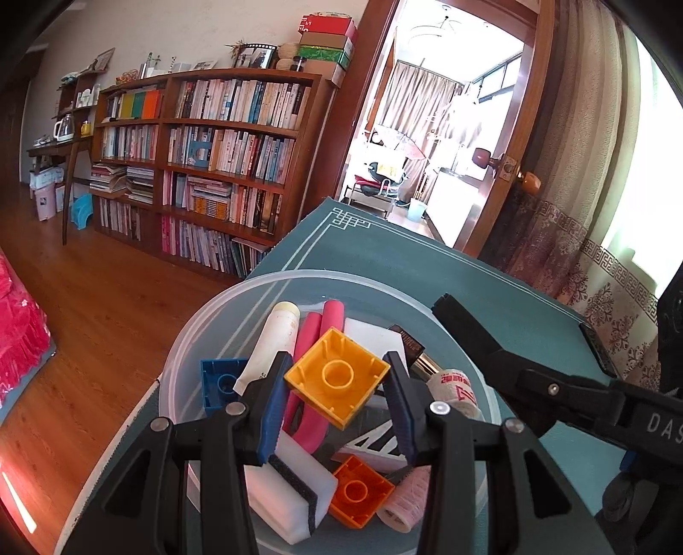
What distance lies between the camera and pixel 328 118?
100.8 cm

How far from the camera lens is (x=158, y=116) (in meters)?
0.926

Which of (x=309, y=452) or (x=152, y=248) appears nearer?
(x=309, y=452)

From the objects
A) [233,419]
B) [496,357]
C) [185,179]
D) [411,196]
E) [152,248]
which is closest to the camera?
[233,419]

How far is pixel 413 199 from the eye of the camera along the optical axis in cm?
363.2

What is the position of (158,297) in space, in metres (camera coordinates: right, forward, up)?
(-0.884, 1.087, -0.030)

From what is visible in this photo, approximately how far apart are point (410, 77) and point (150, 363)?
5071 mm

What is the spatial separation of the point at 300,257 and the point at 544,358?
369mm

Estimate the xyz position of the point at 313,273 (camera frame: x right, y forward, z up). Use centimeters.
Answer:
(-1.9, 22.2, 1.6)

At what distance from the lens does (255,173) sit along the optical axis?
41.83 inches

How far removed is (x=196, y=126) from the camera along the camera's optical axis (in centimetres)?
96.1

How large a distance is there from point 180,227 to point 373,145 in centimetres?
327.9

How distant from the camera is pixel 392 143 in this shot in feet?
12.369

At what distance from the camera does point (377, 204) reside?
3.045 meters

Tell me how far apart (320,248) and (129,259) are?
5.020ft

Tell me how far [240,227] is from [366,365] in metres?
1.238

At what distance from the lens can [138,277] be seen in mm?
1137

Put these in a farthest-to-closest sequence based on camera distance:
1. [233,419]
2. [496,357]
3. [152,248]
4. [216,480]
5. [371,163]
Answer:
[371,163] > [152,248] > [496,357] > [233,419] > [216,480]

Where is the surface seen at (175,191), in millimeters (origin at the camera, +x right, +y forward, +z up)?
(-879, 1158, 547)

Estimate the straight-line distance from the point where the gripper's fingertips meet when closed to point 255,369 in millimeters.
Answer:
43

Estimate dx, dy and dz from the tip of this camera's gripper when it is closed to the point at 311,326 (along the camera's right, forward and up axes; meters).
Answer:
(-0.017, 0.053, 0.010)

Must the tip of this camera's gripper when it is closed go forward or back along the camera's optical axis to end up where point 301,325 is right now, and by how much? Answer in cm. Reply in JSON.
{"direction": "forward", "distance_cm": 7.1}

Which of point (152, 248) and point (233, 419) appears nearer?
point (233, 419)

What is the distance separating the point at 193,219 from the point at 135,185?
53.6 cm

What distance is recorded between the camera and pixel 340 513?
0.301ft

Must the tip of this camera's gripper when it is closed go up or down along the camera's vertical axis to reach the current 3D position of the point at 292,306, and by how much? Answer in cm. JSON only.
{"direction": "up", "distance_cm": 2.3}
